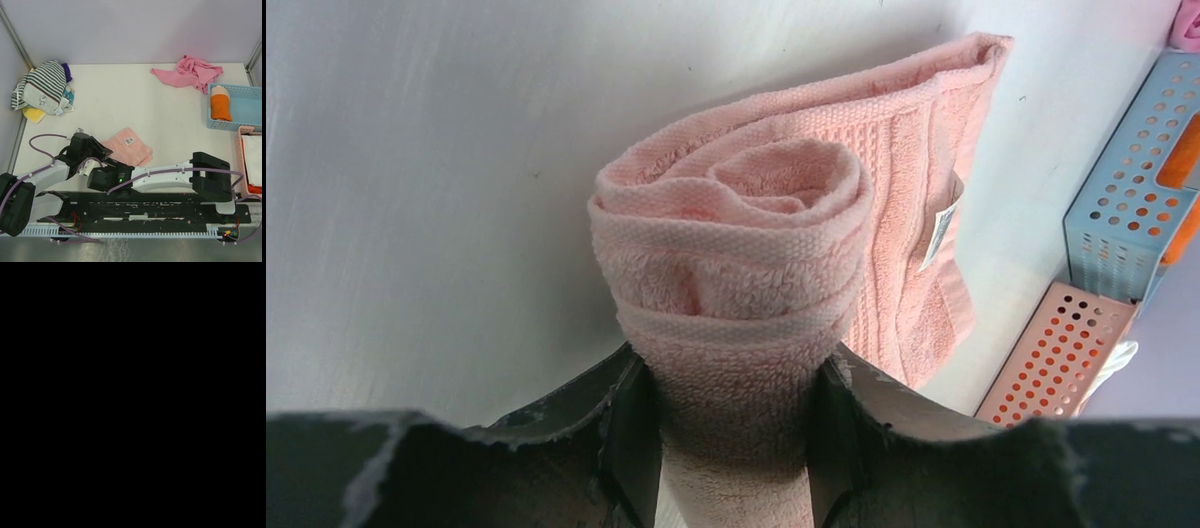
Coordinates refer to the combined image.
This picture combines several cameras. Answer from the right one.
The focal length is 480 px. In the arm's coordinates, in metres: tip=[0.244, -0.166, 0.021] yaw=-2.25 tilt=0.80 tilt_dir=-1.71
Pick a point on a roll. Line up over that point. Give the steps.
Roll: at (740, 252)
Going straight down, the gripper lands at: (702, 303)
Offset right in the picture ≈ -0.026 m, after correcting for the viewing angle (in raw pixels, the point is right of the landing spot)
Offset up in the picture ≈ 0.047 m
Picture right, in the arm's axes = (cos(yaw), sin(yaw)) = (cos(-2.25), sin(-2.25)) = (-0.628, -0.778)
Picture up, in the arm's axes = (-sin(yaw), cos(yaw)) = (0.778, -0.628)
Move = offset right · picture right + offset up · picture up = -0.026 · (-0.628, -0.778) + 0.047 · (0.778, -0.628) = (0.053, -0.009) m
New position = tip + move = (0.244, -0.166) + (0.053, -0.009) = (0.297, -0.175) m
Distance to move = √(0.053² + (-0.009)²) = 0.054 m
Already lined up (within 0.02 m)? 0.054 ≥ 0.02, so no
